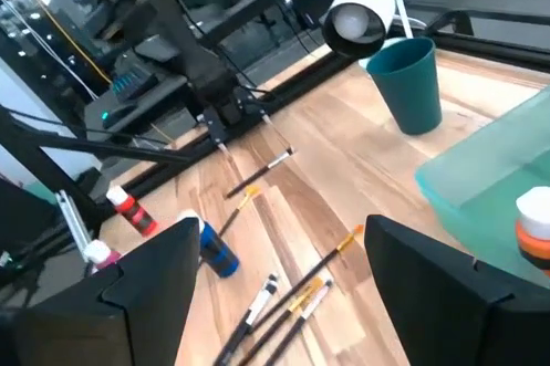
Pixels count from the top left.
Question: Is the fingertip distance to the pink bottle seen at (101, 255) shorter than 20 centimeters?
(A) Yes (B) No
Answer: (B) No

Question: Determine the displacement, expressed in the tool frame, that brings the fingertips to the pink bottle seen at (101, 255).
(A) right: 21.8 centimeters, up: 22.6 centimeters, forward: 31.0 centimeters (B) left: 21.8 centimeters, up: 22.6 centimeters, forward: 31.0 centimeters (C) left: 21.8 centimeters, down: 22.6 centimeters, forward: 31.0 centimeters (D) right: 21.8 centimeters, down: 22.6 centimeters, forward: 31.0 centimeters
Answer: (C) left: 21.8 centimeters, down: 22.6 centimeters, forward: 31.0 centimeters

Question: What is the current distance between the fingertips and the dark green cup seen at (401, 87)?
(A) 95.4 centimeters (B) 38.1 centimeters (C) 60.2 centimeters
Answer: (B) 38.1 centimeters

